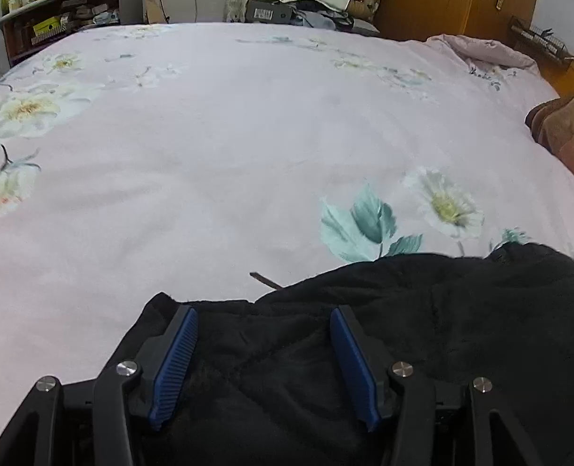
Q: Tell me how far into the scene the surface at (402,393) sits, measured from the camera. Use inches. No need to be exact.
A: Approximately 3in.
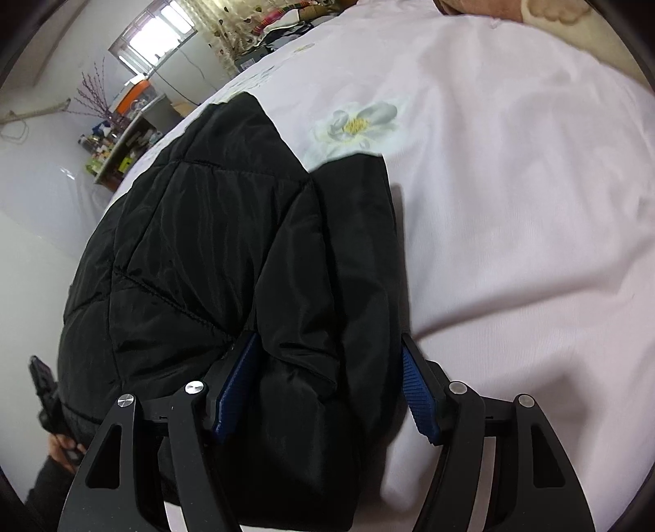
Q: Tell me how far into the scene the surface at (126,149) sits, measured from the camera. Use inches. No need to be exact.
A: Approximately 51in.
